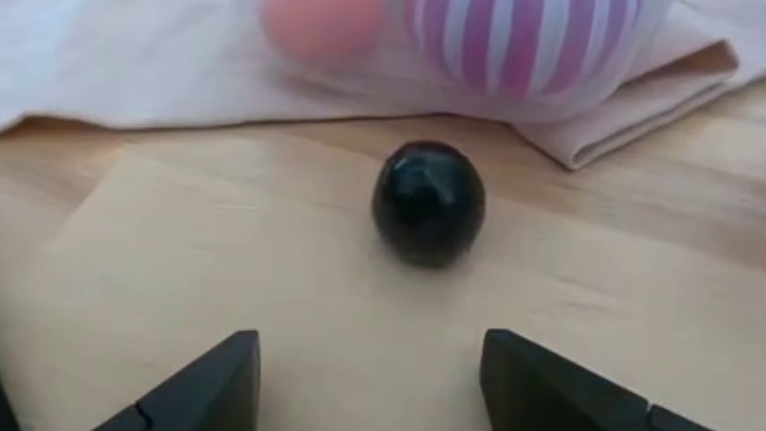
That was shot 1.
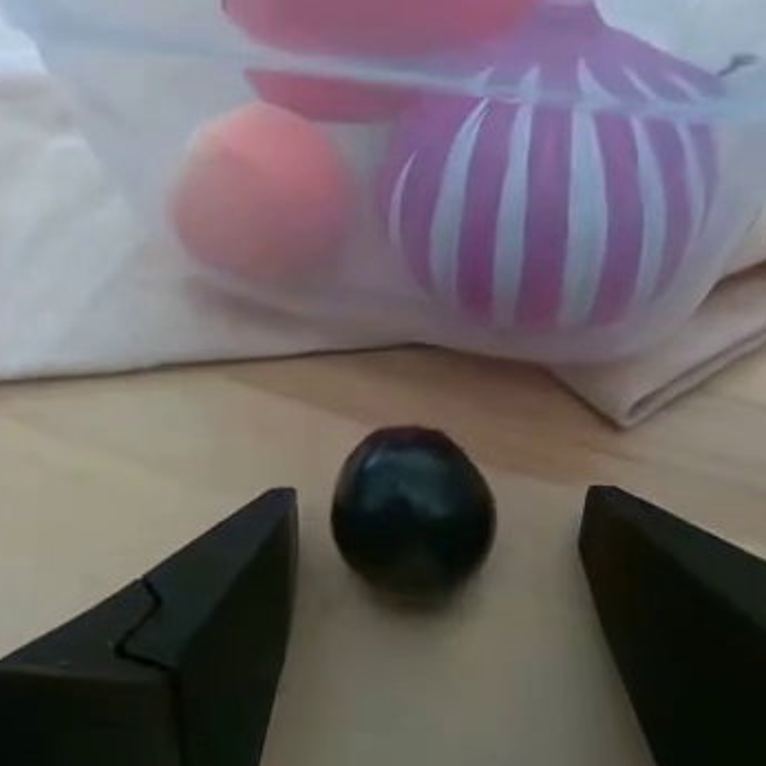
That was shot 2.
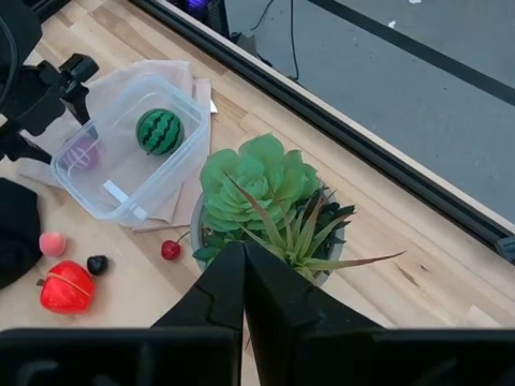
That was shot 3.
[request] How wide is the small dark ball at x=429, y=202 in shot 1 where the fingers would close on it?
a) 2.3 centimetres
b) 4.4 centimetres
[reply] a
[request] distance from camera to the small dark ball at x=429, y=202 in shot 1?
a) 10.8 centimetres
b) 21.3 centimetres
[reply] a
